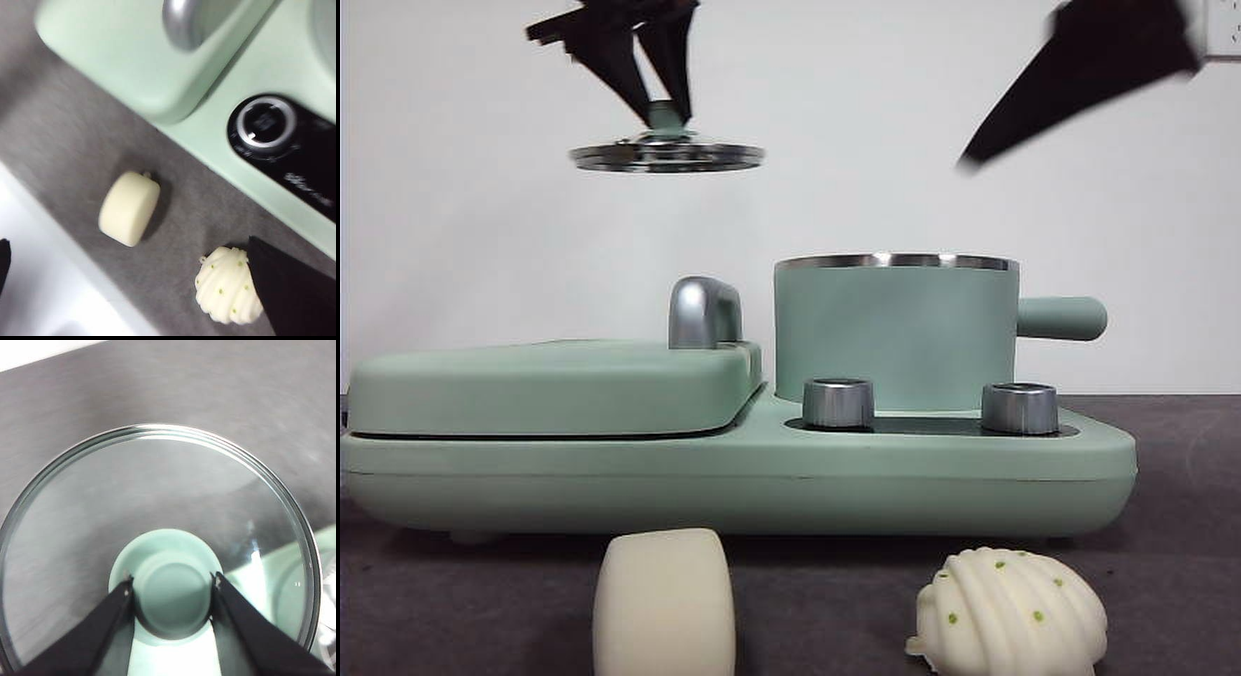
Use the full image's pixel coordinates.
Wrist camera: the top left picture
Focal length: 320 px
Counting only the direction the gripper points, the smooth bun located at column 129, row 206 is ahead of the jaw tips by 147 mm.
